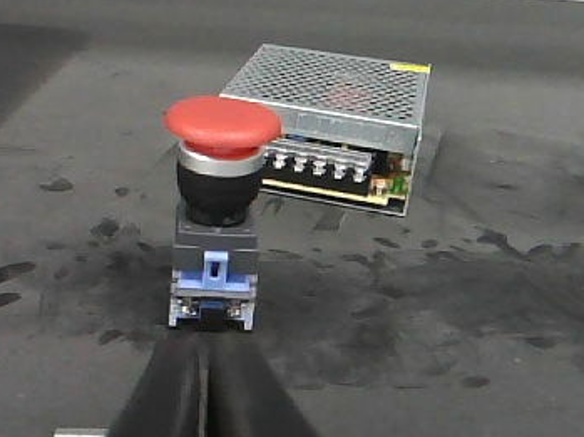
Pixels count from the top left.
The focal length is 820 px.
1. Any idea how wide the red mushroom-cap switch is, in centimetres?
3.7
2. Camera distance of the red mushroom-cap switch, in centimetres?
26.4
